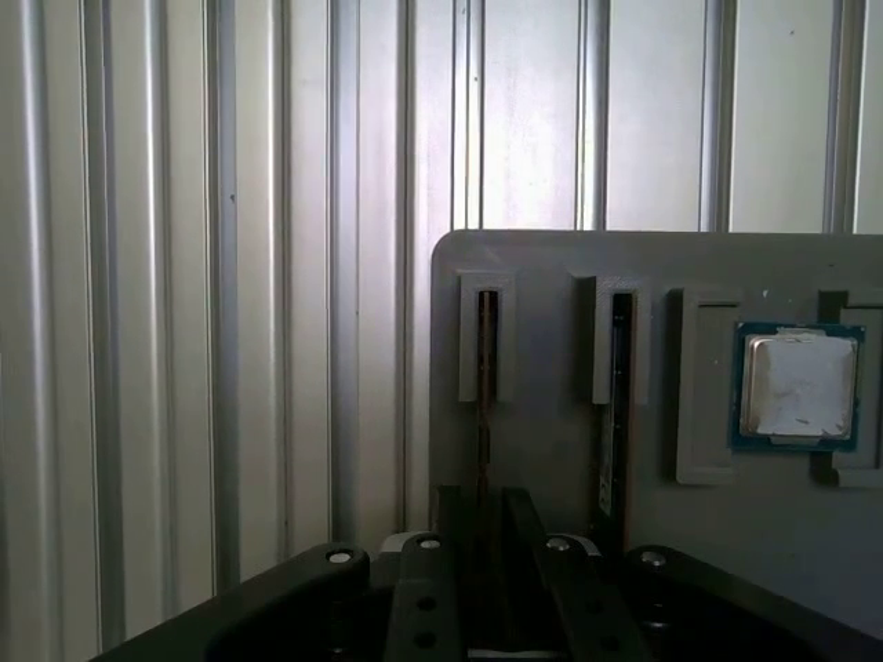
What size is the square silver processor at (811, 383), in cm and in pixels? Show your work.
Actual size ≈ 3.2 cm
Endpoints: (744, 379), (854, 387)
Size in the image = √((854 − 744)² + (387 − 379)²) = 110 px
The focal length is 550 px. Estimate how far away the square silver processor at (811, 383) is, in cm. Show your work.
Depth = focal length × actual size ÷ size in the image = 550 × 3.2 ÷ 110 = 16.0 cm
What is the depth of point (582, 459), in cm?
16.9
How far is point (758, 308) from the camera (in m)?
0.164
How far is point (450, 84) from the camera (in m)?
0.171
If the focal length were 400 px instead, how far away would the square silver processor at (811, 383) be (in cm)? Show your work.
Depth = focal length × actual size ÷ size in the image = 400 × 3.2 ÷ 110 = 11.6 cm
